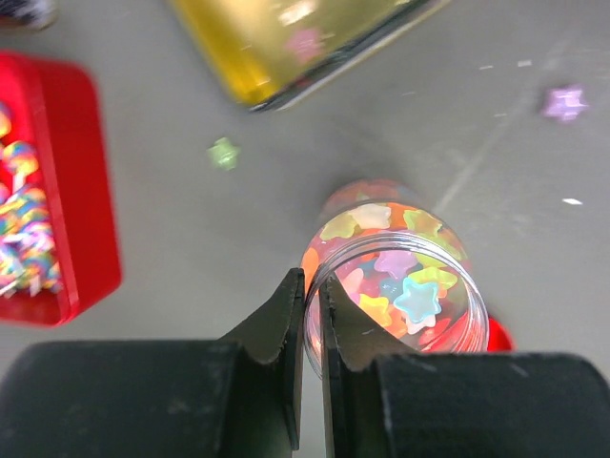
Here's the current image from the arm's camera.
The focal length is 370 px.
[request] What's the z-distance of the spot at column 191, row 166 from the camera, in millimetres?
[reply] 274 mm.
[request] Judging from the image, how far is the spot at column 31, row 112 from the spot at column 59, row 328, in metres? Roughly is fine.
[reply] 0.22 m.
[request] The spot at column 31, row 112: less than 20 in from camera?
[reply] Yes.
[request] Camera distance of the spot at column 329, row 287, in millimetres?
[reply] 119 mm.
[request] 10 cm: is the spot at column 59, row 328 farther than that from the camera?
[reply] Yes.
